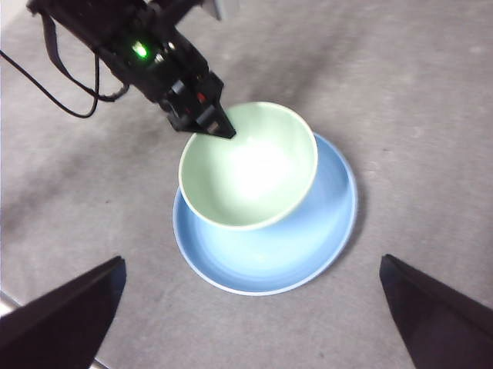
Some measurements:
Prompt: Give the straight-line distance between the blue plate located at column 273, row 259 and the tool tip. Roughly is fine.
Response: roughly 246mm

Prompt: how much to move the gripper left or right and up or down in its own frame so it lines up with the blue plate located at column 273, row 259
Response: right: 21mm and down: 133mm

